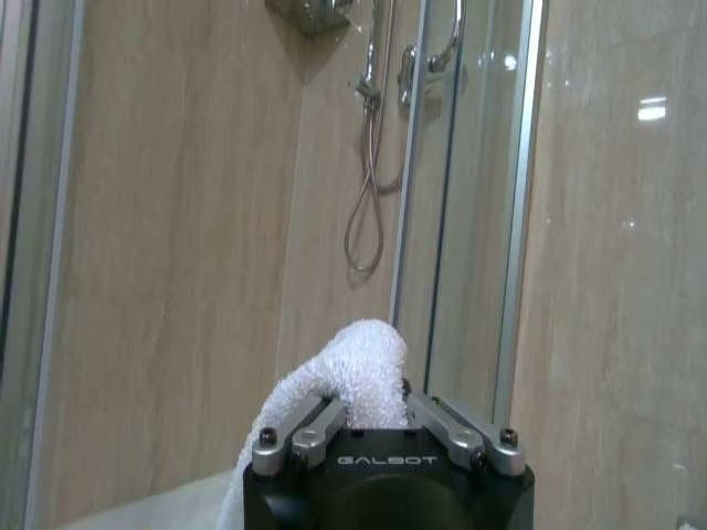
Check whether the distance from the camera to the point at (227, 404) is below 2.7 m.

yes

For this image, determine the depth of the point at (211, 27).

1.13 m

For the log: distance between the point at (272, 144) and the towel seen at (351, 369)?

1.26 m

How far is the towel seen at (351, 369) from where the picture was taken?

0.17 m

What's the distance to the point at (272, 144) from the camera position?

1.32 m

